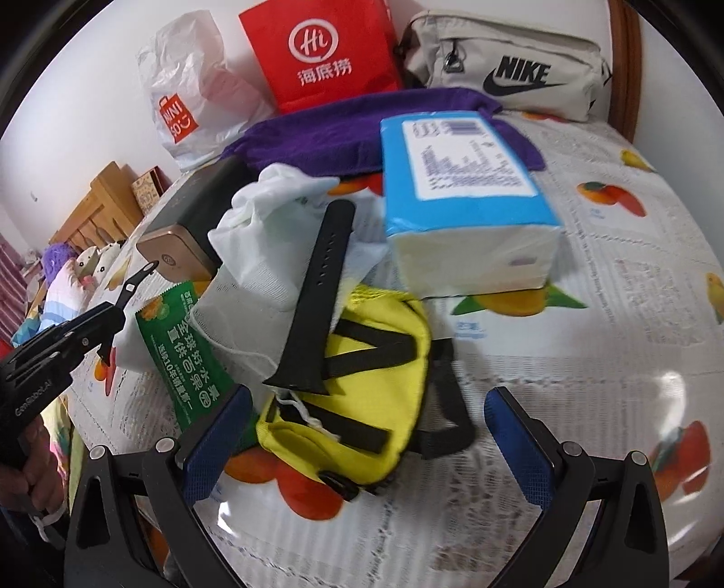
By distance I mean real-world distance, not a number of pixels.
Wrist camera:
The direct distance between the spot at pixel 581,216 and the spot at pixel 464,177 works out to 0.134 m.
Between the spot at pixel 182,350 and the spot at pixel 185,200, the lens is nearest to the spot at pixel 182,350.
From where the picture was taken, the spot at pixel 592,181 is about 0.195 m away.
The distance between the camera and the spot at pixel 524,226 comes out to 0.110 m.
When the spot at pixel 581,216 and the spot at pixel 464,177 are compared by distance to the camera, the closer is the spot at pixel 464,177.
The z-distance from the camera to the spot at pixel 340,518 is 0.105 m.
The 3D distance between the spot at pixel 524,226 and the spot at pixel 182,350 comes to 0.206 m.
